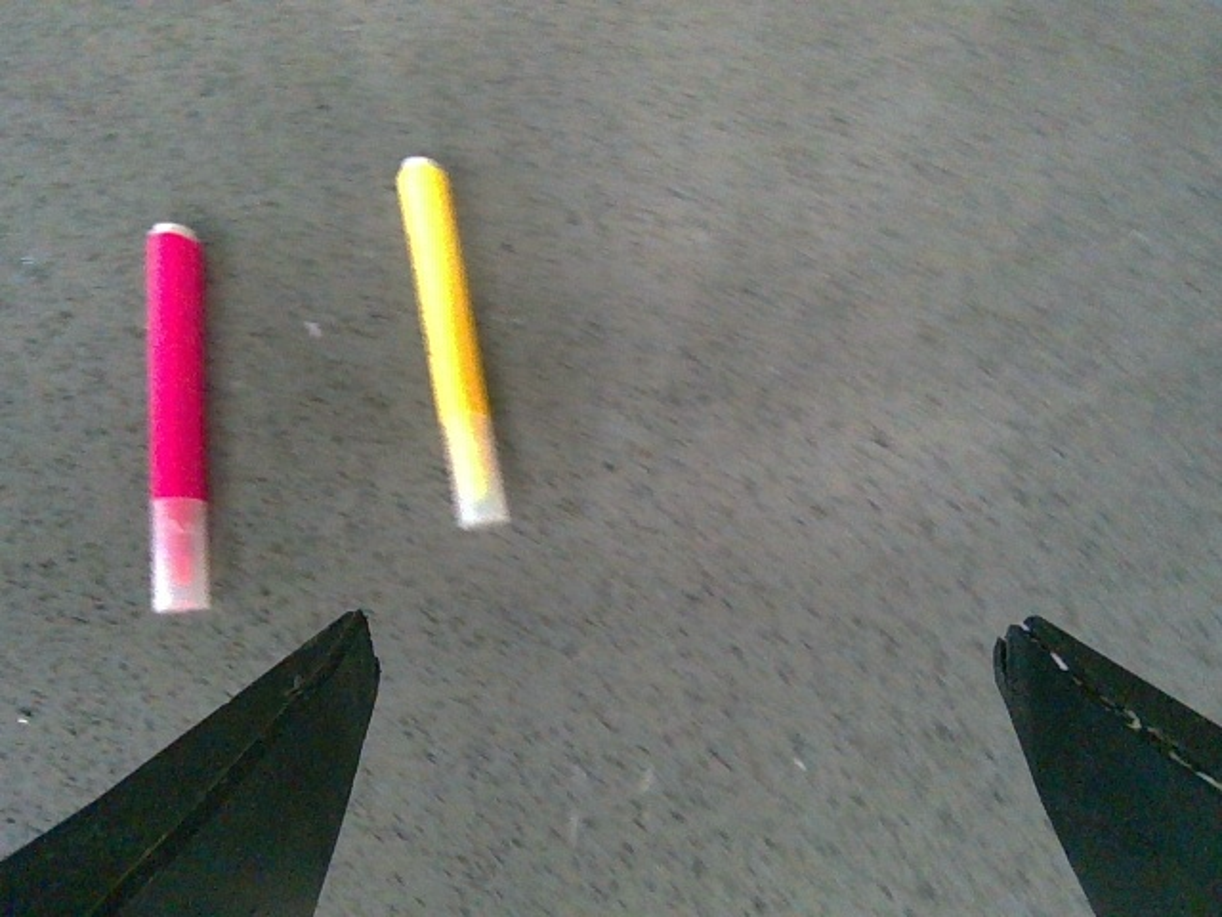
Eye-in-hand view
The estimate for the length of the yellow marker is 13.2 centimeters.
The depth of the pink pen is 25.8 centimeters.
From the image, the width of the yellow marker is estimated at 1.6 centimeters.
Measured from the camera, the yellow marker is 26.2 centimeters away.
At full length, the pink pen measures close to 13.2 centimeters.
